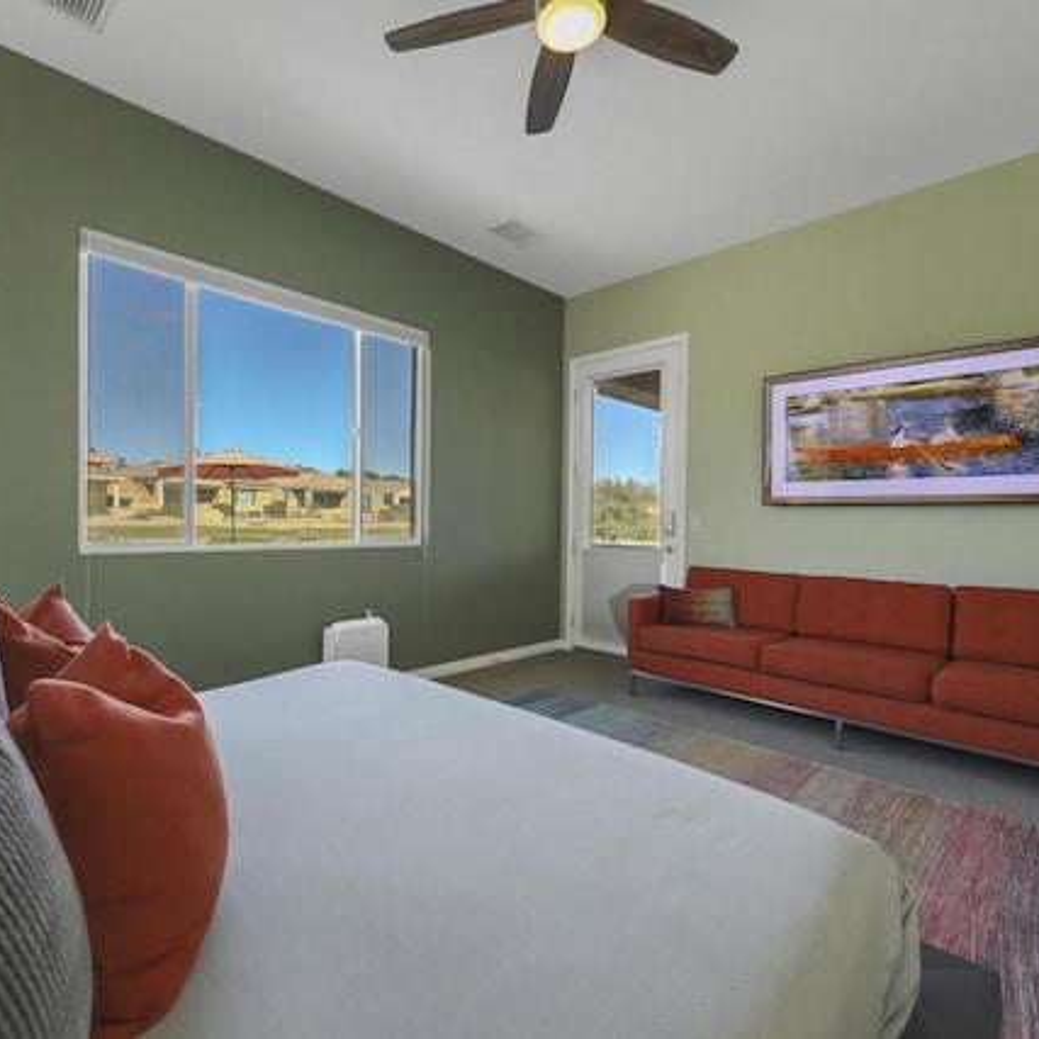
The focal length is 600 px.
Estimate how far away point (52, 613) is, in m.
1.500
